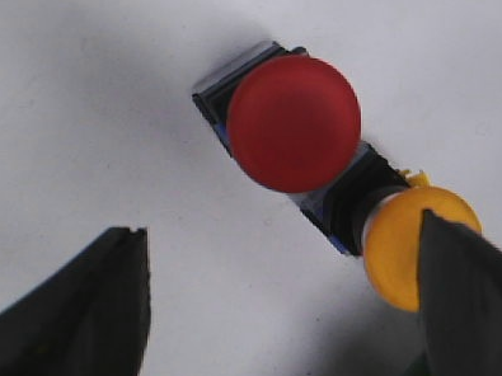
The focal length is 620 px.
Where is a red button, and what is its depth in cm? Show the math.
Position in the image: (295, 112)
Endpoints: (294, 56), (294, 192)
Apparent span = 192 - 56 = 136 px
Actual span: about 3.8 cm
Distance from the camera = focal length * actual span / apparent span = 620 * 3.8 / 136 = 17.3 cm
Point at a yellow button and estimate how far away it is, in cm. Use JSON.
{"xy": [393, 233], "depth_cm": 18.7}
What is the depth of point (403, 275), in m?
0.19
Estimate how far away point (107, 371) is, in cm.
9.6
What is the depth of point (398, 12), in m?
0.25
